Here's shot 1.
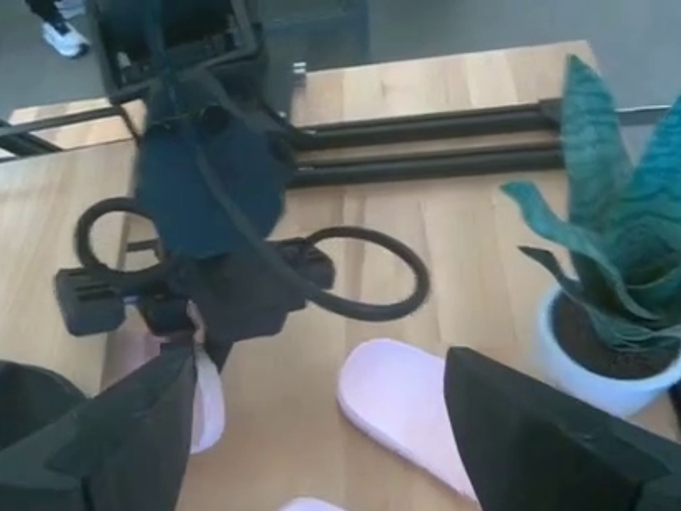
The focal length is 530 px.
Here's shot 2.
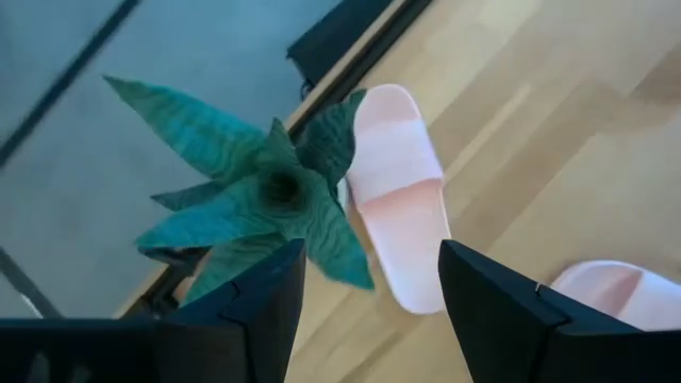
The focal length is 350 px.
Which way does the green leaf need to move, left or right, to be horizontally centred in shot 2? right
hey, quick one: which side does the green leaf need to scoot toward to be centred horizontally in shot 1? left
